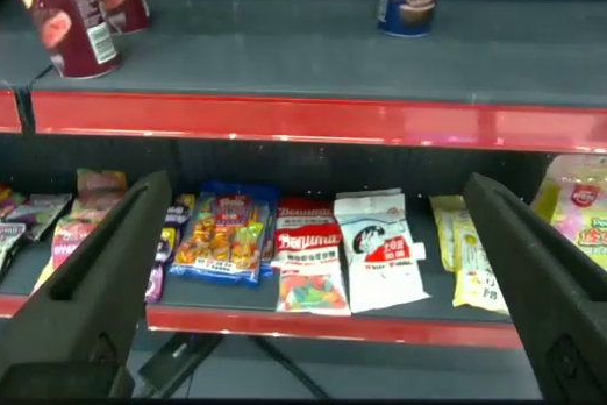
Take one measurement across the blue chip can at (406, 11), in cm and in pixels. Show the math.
Physical size ≈ 6.3 cm
Edges: (379, 11), (434, 11)
Apparent size = 434 - 379 = 55 px
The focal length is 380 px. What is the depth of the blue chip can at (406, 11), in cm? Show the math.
Depth = focal length × physical size / apparent size = 380 × 6.3 / 55 = 43.5 cm
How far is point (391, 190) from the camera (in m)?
0.77
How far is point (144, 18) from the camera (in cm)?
47.1
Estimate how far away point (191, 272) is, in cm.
67.1
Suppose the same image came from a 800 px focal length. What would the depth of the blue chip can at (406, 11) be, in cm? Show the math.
Depth = focal length × physical size / apparent size = 800 × 6.3 / 55 = 91.6 cm
